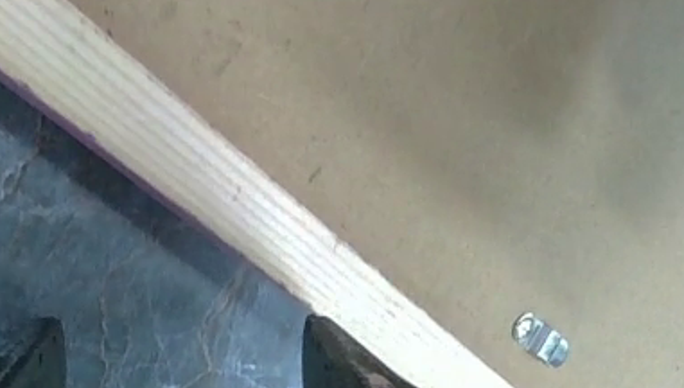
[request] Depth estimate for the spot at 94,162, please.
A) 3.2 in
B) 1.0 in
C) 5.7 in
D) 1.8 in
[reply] C
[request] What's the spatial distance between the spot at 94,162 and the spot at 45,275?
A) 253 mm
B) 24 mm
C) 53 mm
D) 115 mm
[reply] B
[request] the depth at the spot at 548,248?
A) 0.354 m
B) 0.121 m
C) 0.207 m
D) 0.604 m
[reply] C
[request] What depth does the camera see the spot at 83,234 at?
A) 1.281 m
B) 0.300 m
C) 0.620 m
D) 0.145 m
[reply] D
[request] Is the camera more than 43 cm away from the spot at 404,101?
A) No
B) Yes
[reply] A
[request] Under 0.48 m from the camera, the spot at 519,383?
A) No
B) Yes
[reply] B
